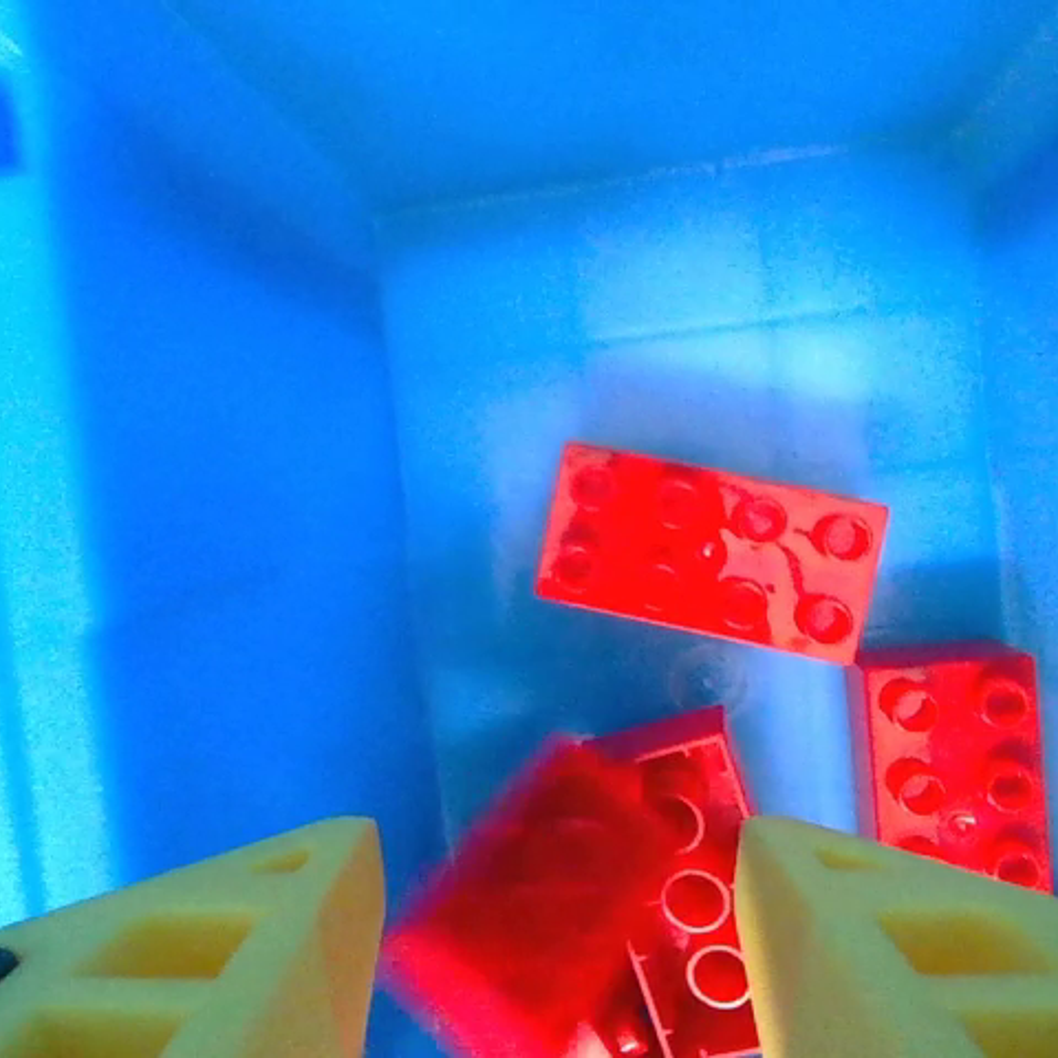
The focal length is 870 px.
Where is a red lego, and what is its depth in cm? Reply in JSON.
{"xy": [710, 552], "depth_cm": 16.5}
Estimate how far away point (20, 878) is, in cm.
9.0
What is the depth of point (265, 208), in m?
0.133
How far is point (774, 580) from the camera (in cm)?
16.4
